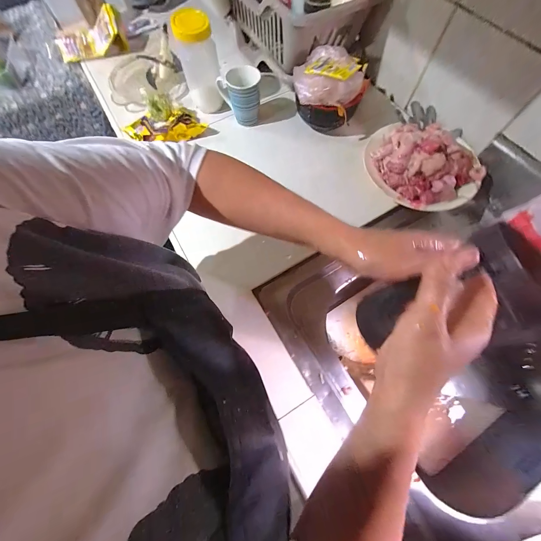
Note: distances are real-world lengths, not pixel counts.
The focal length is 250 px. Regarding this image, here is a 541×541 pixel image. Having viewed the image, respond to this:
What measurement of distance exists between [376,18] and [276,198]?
1.985 ft

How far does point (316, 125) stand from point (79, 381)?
0.584m

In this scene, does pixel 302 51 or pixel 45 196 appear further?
pixel 302 51

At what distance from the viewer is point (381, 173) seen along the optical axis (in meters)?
0.496

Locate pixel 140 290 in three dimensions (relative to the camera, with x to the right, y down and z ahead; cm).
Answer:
(-10.7, 1.7, 20.3)

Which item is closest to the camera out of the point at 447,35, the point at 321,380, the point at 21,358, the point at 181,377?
the point at 21,358

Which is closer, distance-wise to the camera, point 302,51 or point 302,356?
point 302,356

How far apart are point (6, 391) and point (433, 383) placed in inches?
9.40

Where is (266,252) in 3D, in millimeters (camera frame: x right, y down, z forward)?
(-8, -33, 452)

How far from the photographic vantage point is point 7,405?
0.114m

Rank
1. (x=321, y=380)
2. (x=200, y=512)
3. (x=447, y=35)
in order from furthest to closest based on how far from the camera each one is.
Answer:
(x=447, y=35) > (x=321, y=380) > (x=200, y=512)

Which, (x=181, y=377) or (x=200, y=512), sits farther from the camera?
(x=181, y=377)

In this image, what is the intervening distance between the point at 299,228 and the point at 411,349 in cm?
15.0

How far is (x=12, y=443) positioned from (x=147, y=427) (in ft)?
0.207

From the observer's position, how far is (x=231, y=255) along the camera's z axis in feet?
1.477

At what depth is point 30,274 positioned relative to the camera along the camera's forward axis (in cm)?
14.4

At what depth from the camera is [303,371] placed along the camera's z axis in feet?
1.302

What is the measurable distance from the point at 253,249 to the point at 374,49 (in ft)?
1.955

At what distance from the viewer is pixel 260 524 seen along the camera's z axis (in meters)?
0.168

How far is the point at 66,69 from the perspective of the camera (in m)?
0.668

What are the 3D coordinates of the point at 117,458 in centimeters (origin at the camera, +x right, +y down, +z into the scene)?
(-8.4, 10.3, 13.5)

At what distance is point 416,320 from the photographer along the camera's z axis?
175 millimetres

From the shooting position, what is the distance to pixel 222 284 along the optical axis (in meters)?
0.426
